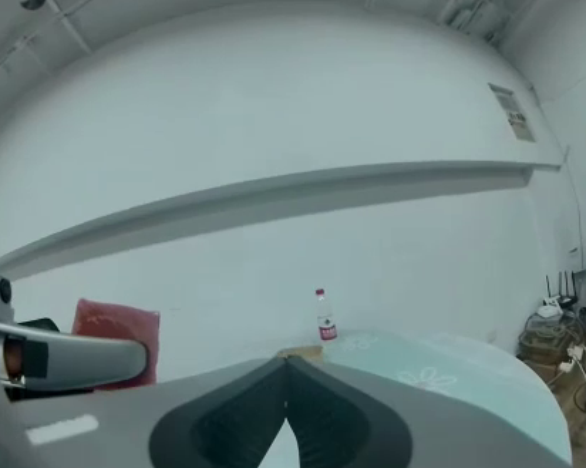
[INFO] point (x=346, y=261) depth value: 104 cm
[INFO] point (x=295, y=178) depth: 99 cm
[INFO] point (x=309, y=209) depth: 108 cm
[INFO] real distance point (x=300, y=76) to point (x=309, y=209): 75 cm
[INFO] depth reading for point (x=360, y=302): 101 cm
